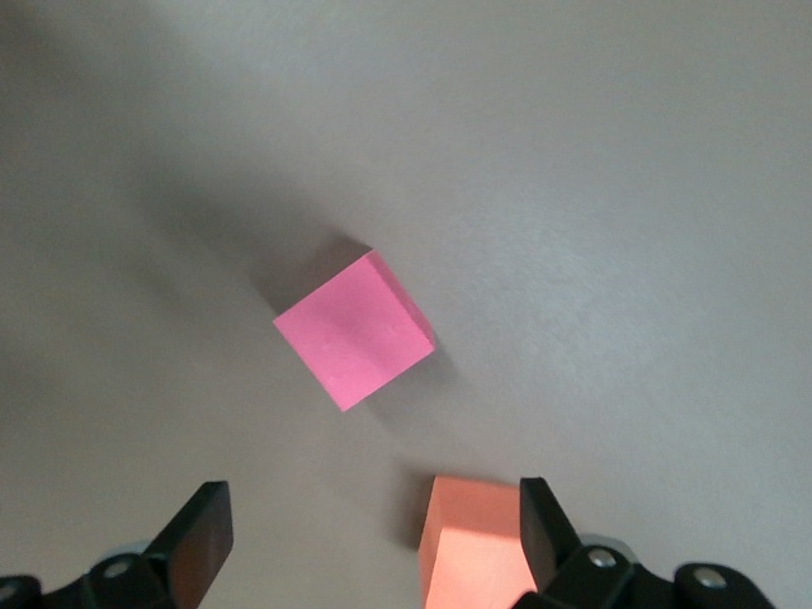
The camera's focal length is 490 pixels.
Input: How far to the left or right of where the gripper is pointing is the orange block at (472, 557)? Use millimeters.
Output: Right: 47 mm
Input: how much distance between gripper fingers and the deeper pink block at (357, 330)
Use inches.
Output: 3.8 in
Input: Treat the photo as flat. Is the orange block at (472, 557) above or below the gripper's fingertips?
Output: Below
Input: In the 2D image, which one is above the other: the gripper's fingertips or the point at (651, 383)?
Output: The point at (651, 383)
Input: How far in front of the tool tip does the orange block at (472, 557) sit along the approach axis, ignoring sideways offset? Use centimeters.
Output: 9.4 cm
